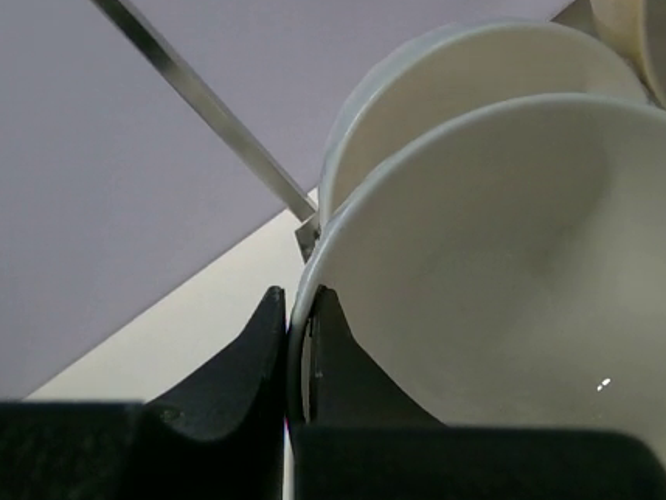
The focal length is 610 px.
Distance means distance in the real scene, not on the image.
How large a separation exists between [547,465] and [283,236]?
441 millimetres

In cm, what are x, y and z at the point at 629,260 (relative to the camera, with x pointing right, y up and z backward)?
(7.7, -0.3, -15.8)

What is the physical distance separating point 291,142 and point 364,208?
13.19 inches

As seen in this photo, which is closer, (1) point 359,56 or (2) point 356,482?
(2) point 356,482

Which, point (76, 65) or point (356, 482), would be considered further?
point (76, 65)

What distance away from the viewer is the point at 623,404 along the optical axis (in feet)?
0.532

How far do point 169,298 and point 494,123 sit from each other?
1.430ft

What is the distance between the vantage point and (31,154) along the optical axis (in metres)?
0.444

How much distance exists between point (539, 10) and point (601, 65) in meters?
0.264

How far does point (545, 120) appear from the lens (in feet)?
0.440

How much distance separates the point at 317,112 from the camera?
0.454 meters

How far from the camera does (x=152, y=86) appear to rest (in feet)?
1.396

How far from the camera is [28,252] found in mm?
492

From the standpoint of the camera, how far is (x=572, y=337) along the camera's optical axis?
168mm

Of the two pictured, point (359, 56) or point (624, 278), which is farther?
point (359, 56)

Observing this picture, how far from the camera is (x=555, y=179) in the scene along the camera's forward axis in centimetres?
14.9

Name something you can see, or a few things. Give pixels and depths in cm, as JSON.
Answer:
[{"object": "gripped bowl", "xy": [565, 319], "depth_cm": 16.8}]

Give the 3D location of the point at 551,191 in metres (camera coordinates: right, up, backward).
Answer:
(0.055, 0.015, -0.152)
